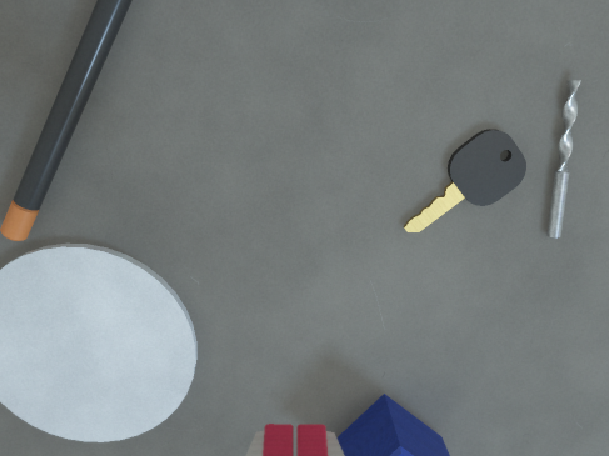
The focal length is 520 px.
d(the spot at pixel 49,21, the key at 475,176)	0.148 meters
the spot at pixel 565,61 distance from lens	0.176 meters
the pen at 75,89 vs the coaster at 84,342 closest	the pen
measured depth of the key at 475,176	0.183 meters
deeper of the spot at pixel 399,367 and the spot at pixel 133,3	the spot at pixel 399,367
